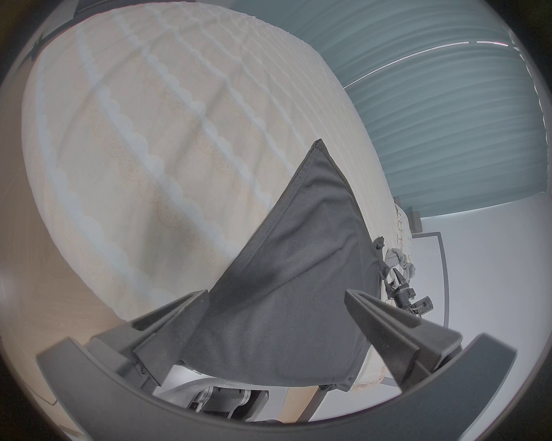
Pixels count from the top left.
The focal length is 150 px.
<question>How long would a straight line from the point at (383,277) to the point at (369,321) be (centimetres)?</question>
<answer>Around 60.2 centimetres, point to point.</answer>
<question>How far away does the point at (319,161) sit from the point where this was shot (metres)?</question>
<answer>That's 0.281 metres.</answer>
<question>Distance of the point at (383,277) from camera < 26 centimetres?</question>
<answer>Nope.</answer>
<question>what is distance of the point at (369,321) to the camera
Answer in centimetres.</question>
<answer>6.0 centimetres, roughly.</answer>
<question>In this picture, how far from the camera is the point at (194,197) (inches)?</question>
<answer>I'd estimate 5.1 inches.</answer>
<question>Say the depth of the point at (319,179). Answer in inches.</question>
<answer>10.5 inches from the camera.</answer>
